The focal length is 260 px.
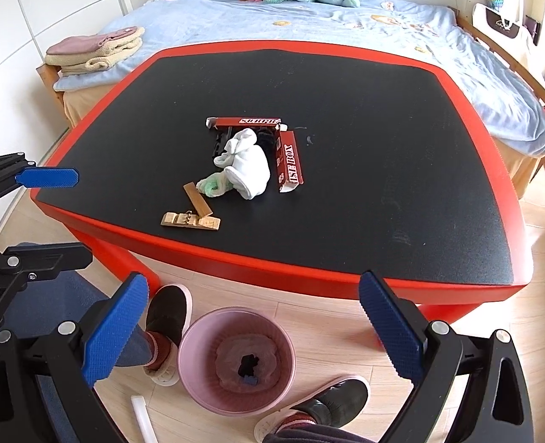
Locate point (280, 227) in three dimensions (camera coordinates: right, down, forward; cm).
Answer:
(0.7, 0.5, 23.5)

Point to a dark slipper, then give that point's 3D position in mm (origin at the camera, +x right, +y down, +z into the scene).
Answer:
(166,315), at (-264, 244, 598)

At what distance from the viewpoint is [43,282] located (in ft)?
0.655

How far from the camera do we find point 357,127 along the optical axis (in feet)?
1.002

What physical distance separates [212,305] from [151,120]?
49.1cm

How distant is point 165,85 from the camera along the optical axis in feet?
1.333

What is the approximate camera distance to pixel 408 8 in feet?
3.106

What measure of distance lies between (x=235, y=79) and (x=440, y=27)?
1276mm

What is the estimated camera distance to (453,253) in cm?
20.6

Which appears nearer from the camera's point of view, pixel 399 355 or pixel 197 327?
pixel 399 355

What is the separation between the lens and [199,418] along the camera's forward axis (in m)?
0.491

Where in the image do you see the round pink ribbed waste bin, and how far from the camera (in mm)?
(209, 333), 492 mm

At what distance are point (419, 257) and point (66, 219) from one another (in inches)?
16.18

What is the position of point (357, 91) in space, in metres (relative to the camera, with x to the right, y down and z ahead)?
(0.137, -0.199, 0.355)

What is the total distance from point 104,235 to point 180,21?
3.423 feet

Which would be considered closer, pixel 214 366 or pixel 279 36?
pixel 214 366

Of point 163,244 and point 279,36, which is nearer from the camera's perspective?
point 163,244

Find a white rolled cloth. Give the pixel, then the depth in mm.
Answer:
(249, 170), 233 mm

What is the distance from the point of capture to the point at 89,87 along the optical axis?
0.670 m

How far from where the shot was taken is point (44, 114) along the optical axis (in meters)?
0.969

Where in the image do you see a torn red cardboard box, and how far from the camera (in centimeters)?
(289,163), 25.6 centimeters
